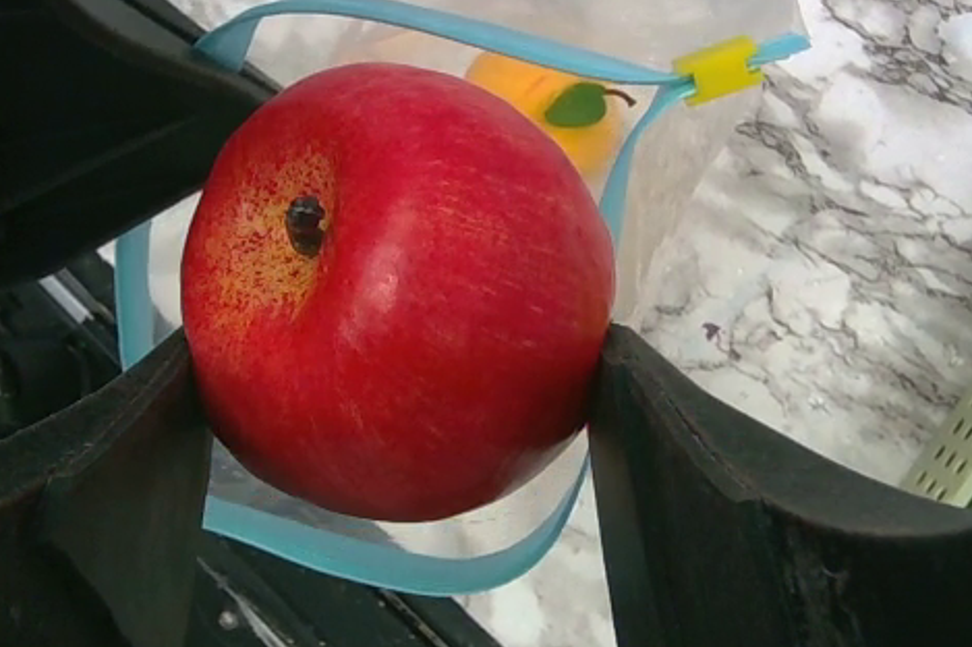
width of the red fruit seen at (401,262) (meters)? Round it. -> 0.07 m
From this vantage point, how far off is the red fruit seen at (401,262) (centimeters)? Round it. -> 11 cm
